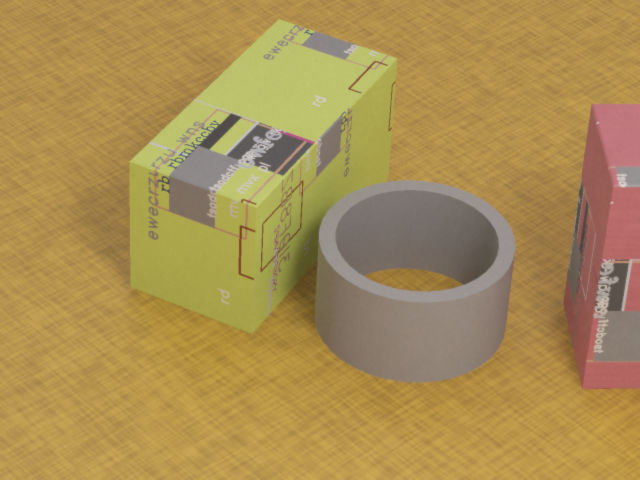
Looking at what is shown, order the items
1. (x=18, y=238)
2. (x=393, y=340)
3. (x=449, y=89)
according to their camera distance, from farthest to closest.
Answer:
(x=449, y=89) → (x=18, y=238) → (x=393, y=340)

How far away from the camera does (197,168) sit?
1051mm

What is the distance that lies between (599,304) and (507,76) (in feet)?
0.858

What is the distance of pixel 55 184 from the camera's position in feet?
3.816

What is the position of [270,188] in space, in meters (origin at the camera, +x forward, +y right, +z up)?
(1.042, -0.022, 0.023)

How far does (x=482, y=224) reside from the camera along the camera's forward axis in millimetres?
1083

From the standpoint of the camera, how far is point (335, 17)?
129.7 centimetres

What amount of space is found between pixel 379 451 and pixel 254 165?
14.5cm

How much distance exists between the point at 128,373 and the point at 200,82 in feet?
0.784

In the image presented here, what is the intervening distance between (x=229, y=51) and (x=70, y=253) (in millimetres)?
196

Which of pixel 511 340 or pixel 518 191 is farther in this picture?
pixel 518 191

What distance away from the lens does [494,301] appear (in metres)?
1.049

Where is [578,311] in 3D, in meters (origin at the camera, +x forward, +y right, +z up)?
(1.066, 0.120, -0.033)

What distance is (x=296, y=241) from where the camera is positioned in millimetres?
1089

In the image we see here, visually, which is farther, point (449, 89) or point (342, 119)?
point (449, 89)

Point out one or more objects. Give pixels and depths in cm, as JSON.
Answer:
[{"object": "box", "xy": [258, 173], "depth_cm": 105.0}]

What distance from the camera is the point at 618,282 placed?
1018 mm

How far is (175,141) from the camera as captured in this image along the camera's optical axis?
1067 millimetres
